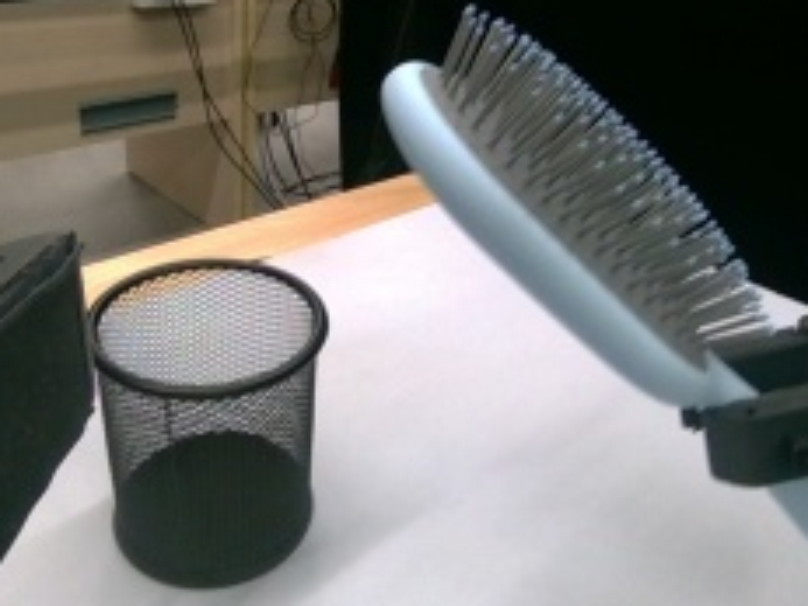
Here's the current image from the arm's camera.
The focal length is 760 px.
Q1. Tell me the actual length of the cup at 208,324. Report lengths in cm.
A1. 12.6

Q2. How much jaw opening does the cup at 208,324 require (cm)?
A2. 7.5

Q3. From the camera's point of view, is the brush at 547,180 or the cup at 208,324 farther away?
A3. cup

